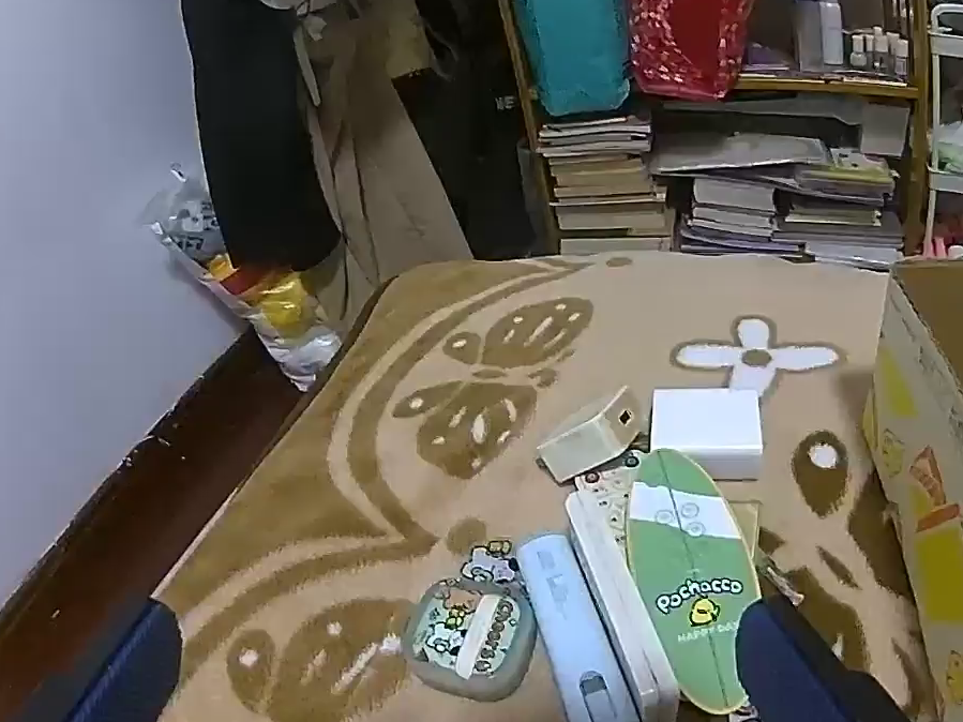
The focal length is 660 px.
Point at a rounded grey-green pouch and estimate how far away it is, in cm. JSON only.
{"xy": [470, 644], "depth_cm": 28.5}
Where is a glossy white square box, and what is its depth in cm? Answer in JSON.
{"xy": [705, 426], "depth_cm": 34.3}
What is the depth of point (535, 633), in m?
0.292
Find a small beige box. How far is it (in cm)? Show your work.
Pixel: (592, 441)
Edges: (544, 467), (636, 413)
Size in pixels = √((636 - 544)² + (467 - 413)²) = 107 px
True size ≈ 5.9 cm
Distance from the camera = focal length · true size / size in pixels = 660 · 5.9 / 107 = 36.4 cm
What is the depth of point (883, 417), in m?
0.297
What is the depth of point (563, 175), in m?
1.092
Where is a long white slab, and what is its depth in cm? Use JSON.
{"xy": [618, 601], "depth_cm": 25.9}
